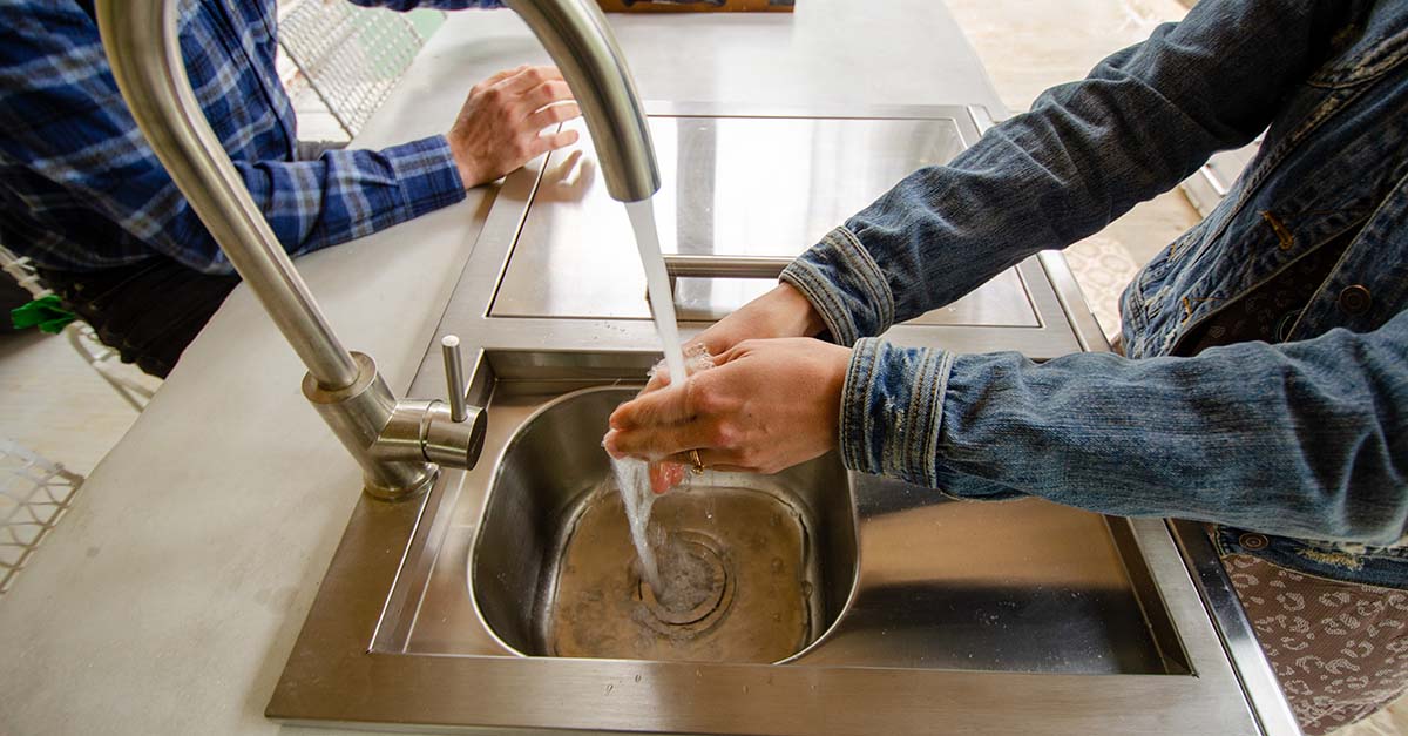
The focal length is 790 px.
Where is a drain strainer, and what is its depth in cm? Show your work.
Pixel: (688, 587)
Opposite edges: (670, 635), (706, 534)
Apparent size = sqrt((706 - 670)^2 + (635 - 534)^2) = 107 px
Actual size: about 10.5 cm
Distance from the camera = focal length * actual size / apparent size = 790 * 10.5 / 107 = 77.5 cm
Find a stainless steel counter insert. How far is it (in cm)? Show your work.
Pixel: (726, 213)
Opposite edges: (515, 247), (959, 149)
Apparent size = sqrt((959 - 515)^2 + (247 - 149)^2) = 455 px
Actual size: about 53.8 cm
Distance from the camera = focal length * actual size / apparent size = 790 * 53.8 / 455 = 93.4 cm
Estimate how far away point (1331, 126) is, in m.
0.560
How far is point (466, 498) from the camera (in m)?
0.681
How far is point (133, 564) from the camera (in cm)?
61.8
